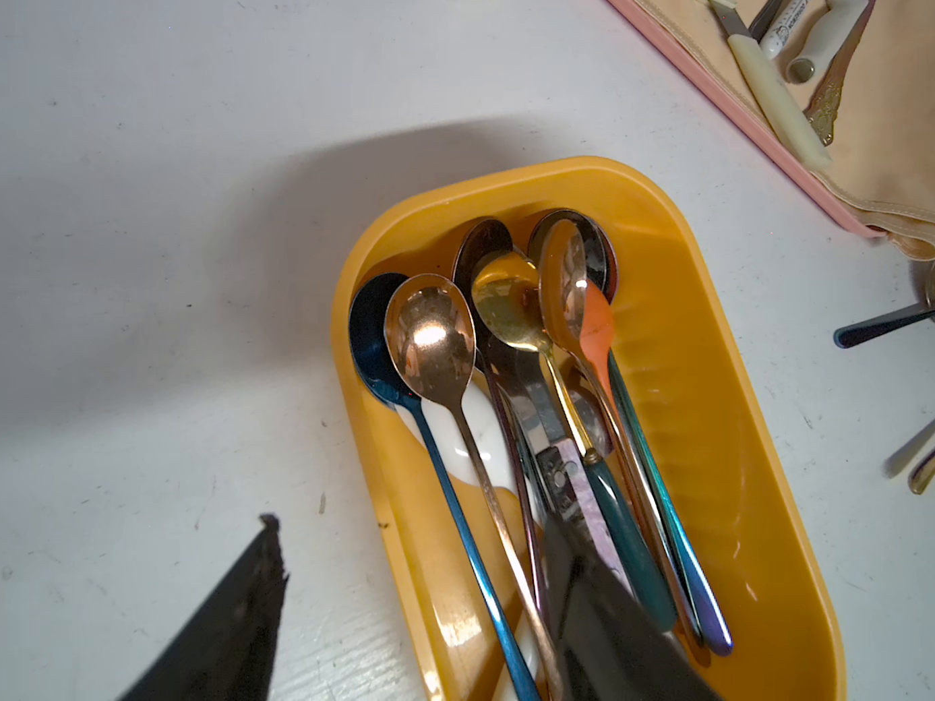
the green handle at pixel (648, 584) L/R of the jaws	right
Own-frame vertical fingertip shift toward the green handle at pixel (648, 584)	down
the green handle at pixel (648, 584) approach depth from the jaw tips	6.5 centimeters
